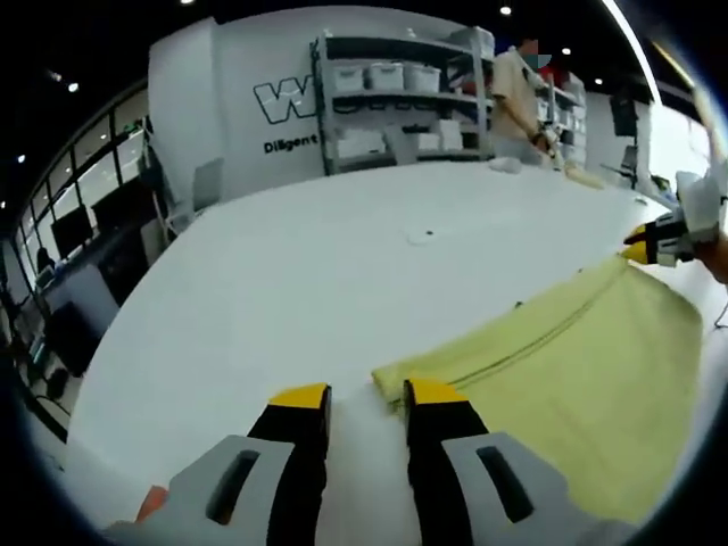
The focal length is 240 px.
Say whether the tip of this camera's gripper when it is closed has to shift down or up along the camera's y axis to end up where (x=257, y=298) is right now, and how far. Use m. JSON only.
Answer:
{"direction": "up", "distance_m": 0.024}

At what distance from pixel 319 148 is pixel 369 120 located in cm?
60.3

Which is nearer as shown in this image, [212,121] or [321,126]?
[212,121]

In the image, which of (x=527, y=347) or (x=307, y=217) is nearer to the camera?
(x=527, y=347)

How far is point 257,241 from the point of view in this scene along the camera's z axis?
349 mm

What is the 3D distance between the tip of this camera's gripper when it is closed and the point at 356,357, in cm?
3.3

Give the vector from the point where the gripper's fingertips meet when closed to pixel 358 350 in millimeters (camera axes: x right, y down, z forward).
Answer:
(-5, 4, 37)

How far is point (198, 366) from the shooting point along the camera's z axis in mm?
149

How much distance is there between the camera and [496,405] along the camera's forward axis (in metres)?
0.10

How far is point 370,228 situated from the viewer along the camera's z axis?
342 millimetres

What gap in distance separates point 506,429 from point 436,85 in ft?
7.76

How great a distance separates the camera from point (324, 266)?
0.859ft

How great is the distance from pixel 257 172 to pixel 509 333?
244.4 centimetres

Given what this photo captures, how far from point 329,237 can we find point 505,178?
613 mm

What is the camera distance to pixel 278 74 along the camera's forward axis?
5.275ft

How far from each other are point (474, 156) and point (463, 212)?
2.31 meters

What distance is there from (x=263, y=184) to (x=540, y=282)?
2423mm

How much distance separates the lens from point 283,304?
21.2cm

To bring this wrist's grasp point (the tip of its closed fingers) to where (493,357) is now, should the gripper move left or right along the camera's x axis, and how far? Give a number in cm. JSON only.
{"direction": "right", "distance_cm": 7.9}

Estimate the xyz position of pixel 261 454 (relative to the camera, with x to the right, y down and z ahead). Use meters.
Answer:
(-0.033, 0.055, 0.052)

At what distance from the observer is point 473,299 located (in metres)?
0.19

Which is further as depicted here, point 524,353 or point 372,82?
point 372,82

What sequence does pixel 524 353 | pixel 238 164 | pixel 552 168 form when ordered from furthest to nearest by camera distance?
1. pixel 238 164
2. pixel 552 168
3. pixel 524 353

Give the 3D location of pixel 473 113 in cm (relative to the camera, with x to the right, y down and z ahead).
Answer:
(128.2, -195.2, 229.6)

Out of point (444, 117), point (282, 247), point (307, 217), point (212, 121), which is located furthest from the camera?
point (444, 117)

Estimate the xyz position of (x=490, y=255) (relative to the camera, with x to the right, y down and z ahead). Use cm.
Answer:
(13.7, -1.9, 24.9)

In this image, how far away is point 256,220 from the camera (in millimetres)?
448
